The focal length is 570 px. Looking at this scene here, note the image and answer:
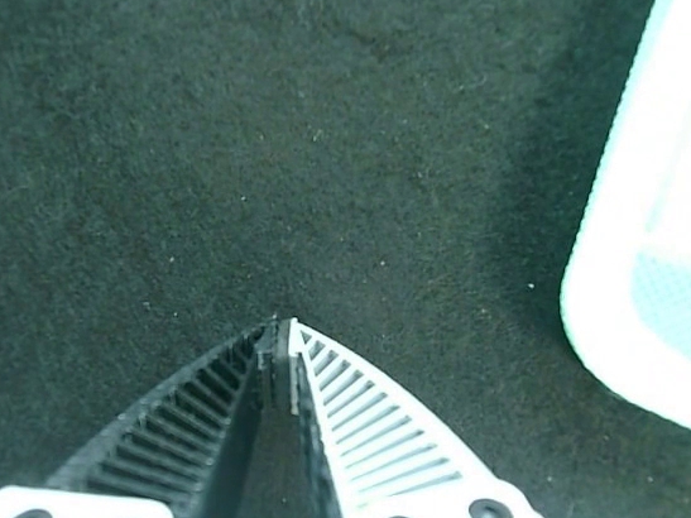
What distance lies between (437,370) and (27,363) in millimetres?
113

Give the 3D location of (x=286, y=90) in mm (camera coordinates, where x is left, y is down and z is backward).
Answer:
(16, -44, -149)

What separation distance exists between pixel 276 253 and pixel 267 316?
0.057 feet

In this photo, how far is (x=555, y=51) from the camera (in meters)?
0.147

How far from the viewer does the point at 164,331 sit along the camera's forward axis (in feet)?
0.509

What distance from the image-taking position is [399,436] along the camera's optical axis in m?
0.094

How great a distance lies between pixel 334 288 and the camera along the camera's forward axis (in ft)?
0.500

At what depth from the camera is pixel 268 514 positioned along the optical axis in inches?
6.21

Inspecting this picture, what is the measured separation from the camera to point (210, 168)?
5.95 inches

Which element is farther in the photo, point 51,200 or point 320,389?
point 51,200

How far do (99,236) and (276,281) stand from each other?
0.164 feet

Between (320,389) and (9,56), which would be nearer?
(320,389)

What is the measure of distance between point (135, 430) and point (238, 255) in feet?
0.230

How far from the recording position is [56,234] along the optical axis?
15.4cm

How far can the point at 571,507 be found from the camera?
155 millimetres

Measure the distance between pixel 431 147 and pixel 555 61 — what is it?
0.121 ft

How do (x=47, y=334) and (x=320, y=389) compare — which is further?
(x=47, y=334)

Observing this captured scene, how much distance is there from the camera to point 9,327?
15.7cm

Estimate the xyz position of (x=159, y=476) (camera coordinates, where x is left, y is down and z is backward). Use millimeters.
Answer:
(27, 32, -83)

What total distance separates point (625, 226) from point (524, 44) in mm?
51

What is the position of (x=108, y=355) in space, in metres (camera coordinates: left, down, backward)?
(0.065, 0.027, -0.156)
